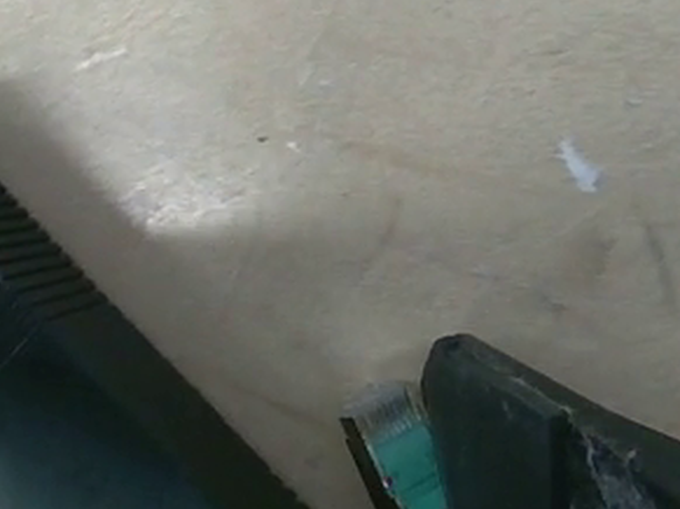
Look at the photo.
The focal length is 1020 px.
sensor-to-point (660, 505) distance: 9.1 centimeters.
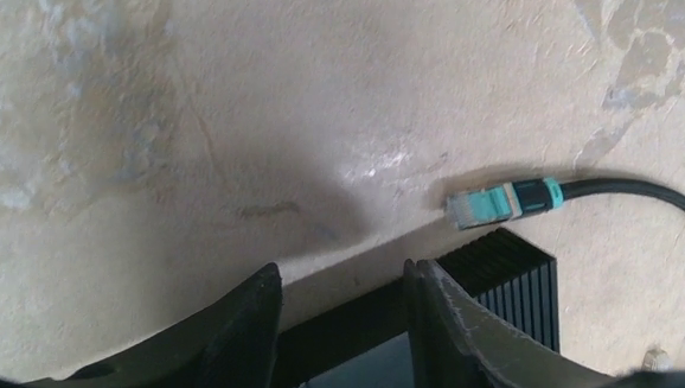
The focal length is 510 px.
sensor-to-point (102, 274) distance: 13.1 centimeters.
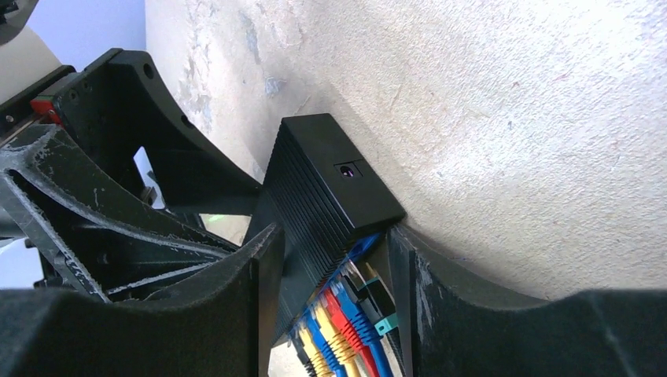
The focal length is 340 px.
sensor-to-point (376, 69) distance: 14.3 centimeters.
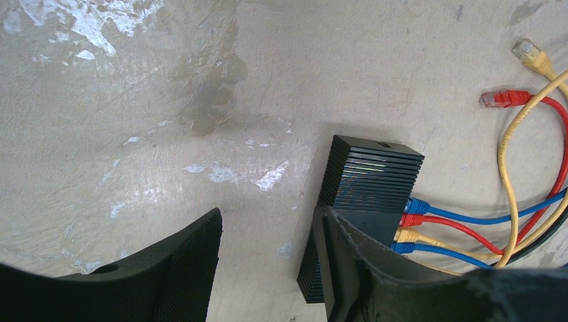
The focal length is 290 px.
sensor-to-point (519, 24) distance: 23.6 centimeters.
